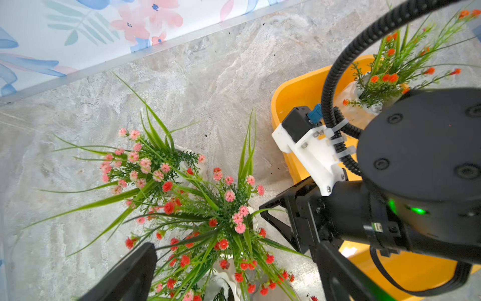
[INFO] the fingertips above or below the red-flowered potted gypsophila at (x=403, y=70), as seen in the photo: below
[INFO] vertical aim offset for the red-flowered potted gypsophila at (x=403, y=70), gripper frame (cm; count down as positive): -7.9
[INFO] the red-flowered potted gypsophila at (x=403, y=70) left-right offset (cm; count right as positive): 22.9
